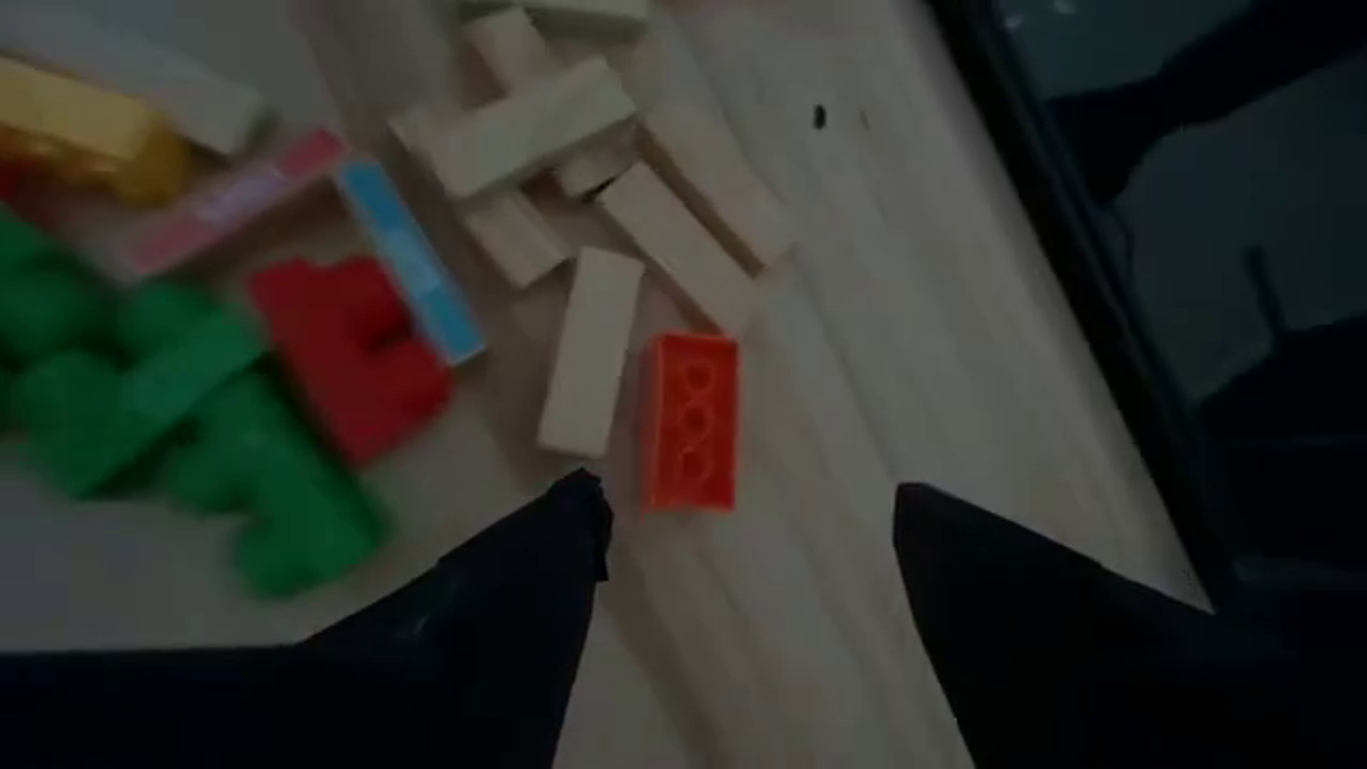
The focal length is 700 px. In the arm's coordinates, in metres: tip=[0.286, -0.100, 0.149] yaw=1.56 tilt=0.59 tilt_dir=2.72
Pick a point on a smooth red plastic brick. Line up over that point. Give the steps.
Smooth red plastic brick: at (690, 398)
Where the gripper would land: (604, 507)
Error right in the image ~ 0.027 m
Error up in the image ~ 0.039 m
Image right, in the arm's axes = (cos(yaw), sin(yaw)) = (cos(1.56), sin(1.56)) = (0.011, 1.000)
Image up, in the arm's axes = (-sin(yaw), cos(yaw)) = (-1.000, 0.011)
Move = error right * image right + error up * image up = 0.027 * (0.011, 1.000) + 0.039 * (-1.000, 0.011) = (-0.039, 0.027) m
Target = tip + move = (0.286, -0.100) + (-0.039, 0.027) = (0.247, -0.073) m
Distance to move = sqrt((-0.039)**2 + 0.027**2) = 0.047 m
Lined up before moving (within 0.02 m)? 0.047 >= 0.02, so no
